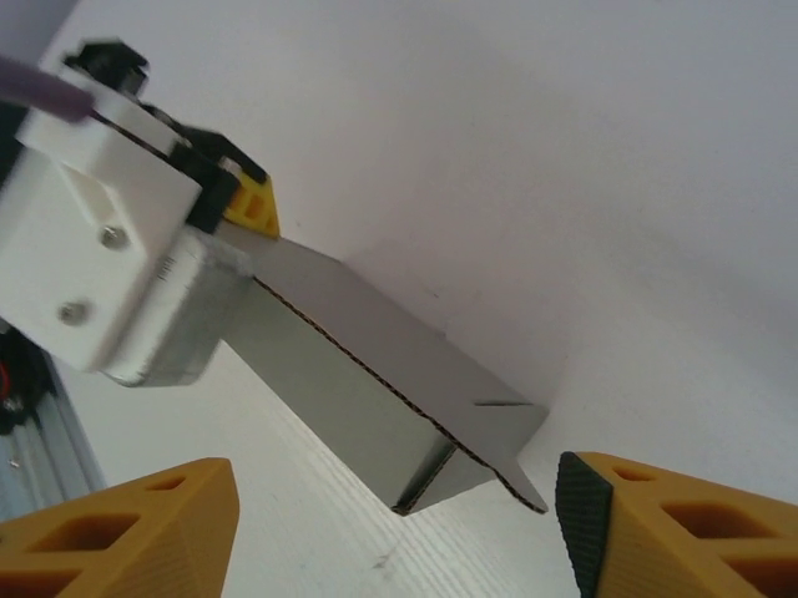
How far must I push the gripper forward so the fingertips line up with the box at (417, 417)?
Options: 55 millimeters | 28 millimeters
28 millimeters
